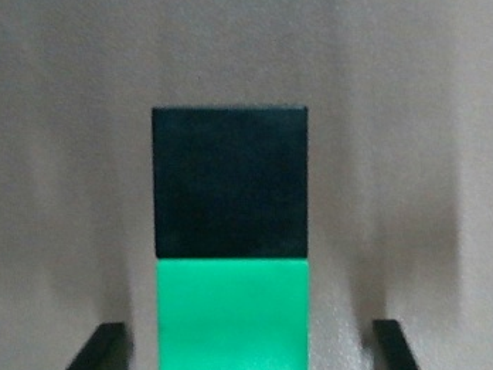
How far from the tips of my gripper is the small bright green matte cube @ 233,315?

About 0.046m.

